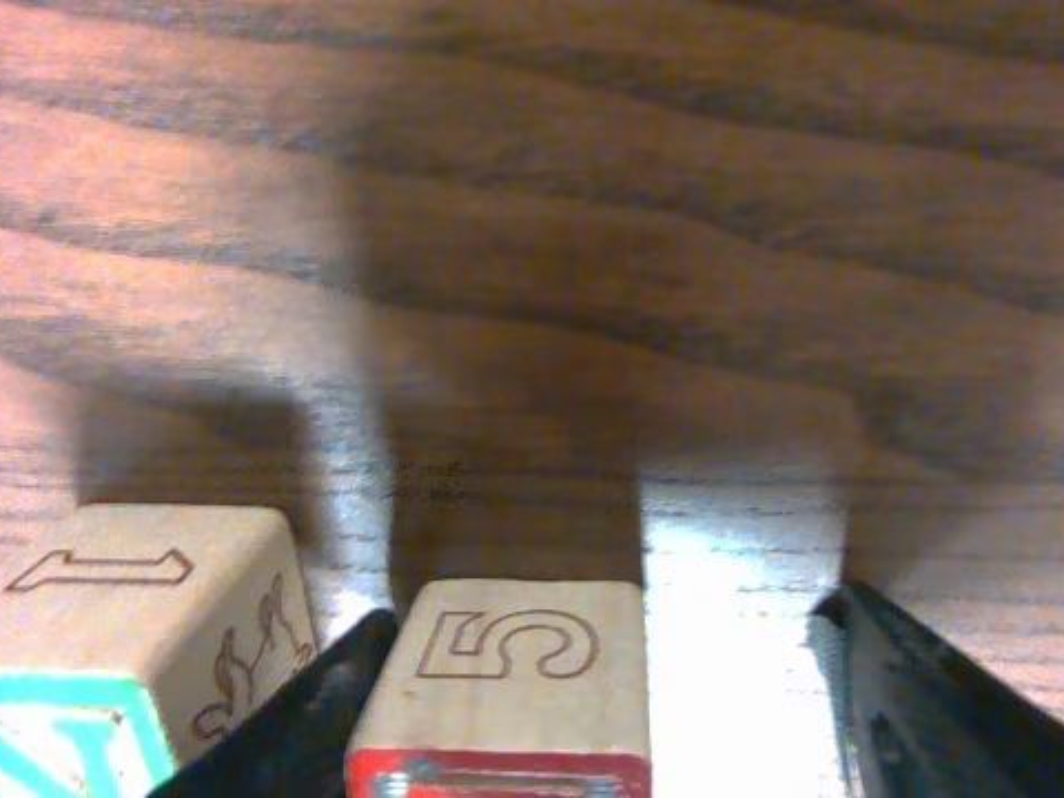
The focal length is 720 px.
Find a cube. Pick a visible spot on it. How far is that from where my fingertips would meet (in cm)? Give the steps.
Where the fingertips would meet: at (596, 659), depth ≈ 9.5 cm
Cube: at (508, 701), depth ≈ 7.5 cm
Ahead = object depth - fingertip depth = 7.5 - 9.5 = -2.0 cm
Right of the fingertips ≈ -0.9 cm
Down from the fingertips ≈ -0.3 cm
Straight-line distance = √(ahead² + right² + down²) = √((-2.0)² + (-0.9)² + (-0.3)²) = 2.2 cm
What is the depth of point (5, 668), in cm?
6.7
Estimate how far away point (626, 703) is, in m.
0.075
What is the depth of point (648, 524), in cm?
9.2
